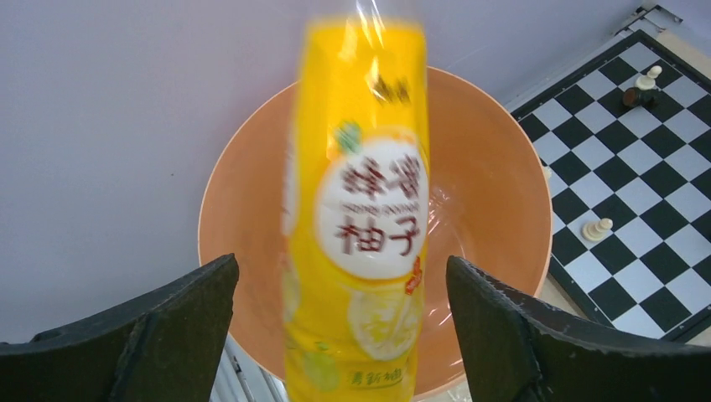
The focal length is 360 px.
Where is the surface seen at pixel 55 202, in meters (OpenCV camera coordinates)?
(-0.220, -0.001, 0.257)

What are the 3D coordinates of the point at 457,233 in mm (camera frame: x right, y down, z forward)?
(95, 28, 354)

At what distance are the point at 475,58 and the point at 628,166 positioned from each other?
9.00 inches

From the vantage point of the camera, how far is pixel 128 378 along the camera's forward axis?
0.08 meters

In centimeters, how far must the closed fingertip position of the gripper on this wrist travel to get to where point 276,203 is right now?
19.6

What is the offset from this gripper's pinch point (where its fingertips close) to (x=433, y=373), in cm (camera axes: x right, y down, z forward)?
(5.4, 8.2, 7.7)

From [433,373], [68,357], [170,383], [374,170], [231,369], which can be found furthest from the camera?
[231,369]

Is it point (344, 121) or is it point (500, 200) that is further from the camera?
point (500, 200)

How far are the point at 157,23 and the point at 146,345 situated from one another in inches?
7.59

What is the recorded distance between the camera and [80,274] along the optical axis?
13.01 inches

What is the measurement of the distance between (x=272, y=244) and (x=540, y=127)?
1.223 ft

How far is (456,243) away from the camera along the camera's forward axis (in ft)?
1.16

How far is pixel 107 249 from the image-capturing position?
32.4 cm

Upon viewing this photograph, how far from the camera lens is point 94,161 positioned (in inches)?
9.77

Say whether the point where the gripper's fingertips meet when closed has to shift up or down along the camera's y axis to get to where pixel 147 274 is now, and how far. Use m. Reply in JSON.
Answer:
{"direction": "down", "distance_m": 0.052}

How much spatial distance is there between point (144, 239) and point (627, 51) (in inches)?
24.84

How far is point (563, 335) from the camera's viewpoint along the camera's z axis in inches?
2.78

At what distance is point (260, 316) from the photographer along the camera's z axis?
0.27 m

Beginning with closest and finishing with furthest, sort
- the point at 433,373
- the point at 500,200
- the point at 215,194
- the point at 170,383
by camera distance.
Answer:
the point at 170,383 → the point at 433,373 → the point at 215,194 → the point at 500,200

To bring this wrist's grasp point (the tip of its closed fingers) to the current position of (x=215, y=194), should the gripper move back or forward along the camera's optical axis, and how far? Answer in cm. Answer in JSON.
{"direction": "forward", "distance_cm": 11.0}

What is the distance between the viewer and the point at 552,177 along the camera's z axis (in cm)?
44.5

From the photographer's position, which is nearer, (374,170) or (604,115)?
(374,170)

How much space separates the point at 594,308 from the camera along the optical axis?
0.39 meters

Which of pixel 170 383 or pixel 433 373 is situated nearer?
pixel 170 383

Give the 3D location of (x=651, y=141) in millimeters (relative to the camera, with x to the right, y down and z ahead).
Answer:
(356, -77, 436)

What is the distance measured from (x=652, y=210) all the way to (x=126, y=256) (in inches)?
22.44

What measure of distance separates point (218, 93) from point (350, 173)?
6.46 inches
